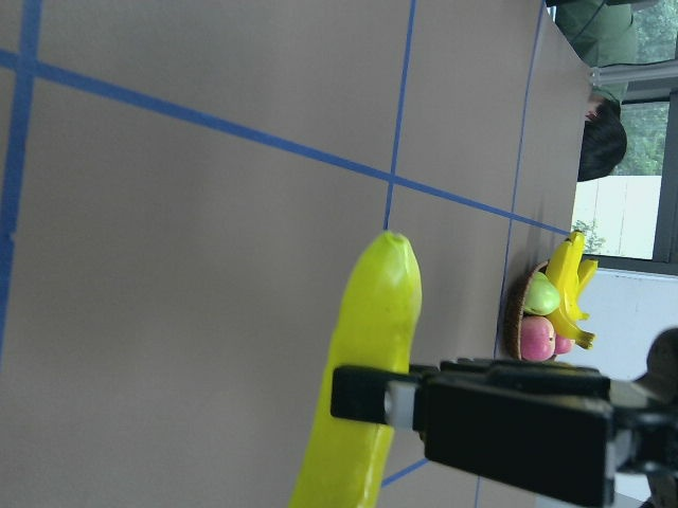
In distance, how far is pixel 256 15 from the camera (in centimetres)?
41.4

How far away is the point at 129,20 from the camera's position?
0.33 meters

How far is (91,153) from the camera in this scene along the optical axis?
0.32 meters

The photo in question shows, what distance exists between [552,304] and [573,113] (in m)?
0.50

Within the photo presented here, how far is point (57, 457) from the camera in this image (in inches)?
12.86

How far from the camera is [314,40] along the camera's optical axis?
0.47 m

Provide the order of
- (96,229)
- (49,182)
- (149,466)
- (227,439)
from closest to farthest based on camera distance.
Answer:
(49,182) → (96,229) → (149,466) → (227,439)

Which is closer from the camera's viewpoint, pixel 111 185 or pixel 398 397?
pixel 398 397

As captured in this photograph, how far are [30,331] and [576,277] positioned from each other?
97.2 cm

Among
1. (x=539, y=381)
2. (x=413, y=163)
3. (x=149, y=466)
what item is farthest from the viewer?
(x=413, y=163)

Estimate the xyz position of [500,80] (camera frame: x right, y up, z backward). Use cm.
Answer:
(26.4, 28.7, -80.3)

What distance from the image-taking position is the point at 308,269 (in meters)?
0.50

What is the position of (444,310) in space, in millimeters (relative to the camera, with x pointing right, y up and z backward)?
(158, -82, -736)

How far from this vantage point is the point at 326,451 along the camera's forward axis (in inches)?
8.52

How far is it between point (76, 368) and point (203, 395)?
0.11 meters

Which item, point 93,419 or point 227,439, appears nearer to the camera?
point 93,419

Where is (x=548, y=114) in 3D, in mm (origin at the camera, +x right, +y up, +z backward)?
(424, 287, -996)

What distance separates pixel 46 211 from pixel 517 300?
0.80 m

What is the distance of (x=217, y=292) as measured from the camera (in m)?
0.41

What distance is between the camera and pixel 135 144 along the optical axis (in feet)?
1.13

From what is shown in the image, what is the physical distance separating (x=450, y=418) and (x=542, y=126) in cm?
94.2

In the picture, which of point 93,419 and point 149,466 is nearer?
point 93,419

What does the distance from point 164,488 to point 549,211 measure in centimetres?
94.5
